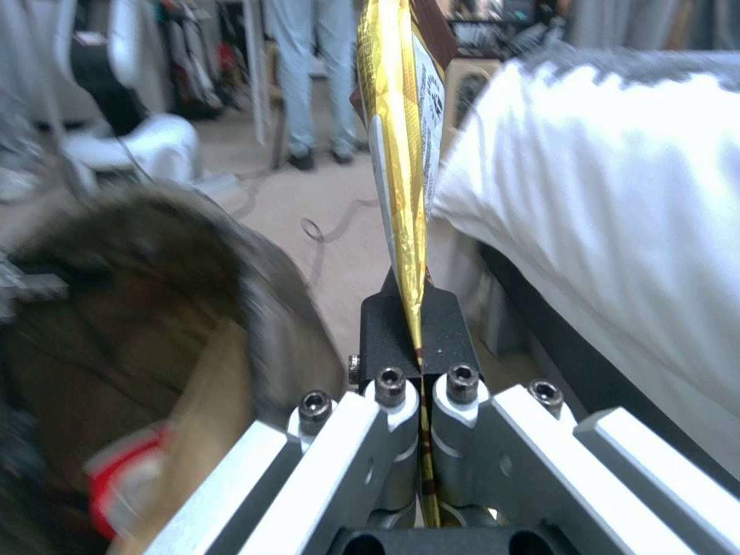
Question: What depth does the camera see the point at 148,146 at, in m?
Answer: I'd say 1.605 meters.

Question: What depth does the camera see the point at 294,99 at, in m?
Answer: I'd say 1.885 meters.

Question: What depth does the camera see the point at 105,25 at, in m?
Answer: I'd say 1.491 meters.

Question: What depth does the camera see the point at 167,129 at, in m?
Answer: I'd say 1.667 meters.

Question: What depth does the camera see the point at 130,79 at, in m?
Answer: I'd say 1.508 meters.

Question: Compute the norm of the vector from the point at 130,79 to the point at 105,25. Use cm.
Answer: They're about 18.1 centimeters apart.

